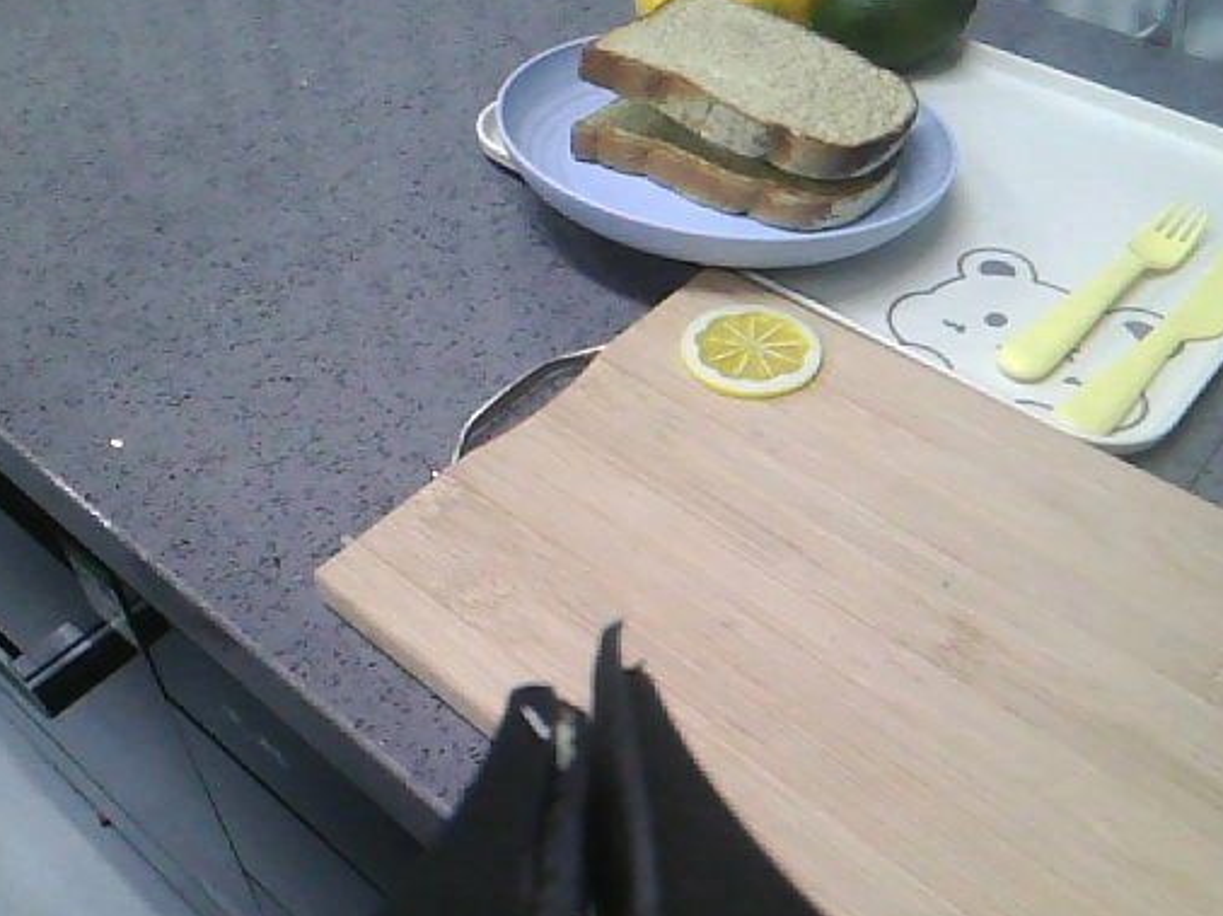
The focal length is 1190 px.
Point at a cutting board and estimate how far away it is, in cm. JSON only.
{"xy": [1009, 690], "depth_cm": 38.1}
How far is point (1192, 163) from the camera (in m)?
0.618
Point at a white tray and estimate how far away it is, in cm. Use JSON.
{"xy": [1071, 160], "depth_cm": 62.2}
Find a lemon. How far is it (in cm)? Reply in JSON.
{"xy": [750, 351], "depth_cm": 49.3}
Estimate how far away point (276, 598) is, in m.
0.430
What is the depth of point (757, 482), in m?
0.446
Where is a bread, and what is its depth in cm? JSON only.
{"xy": [767, 88], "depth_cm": 54.9}
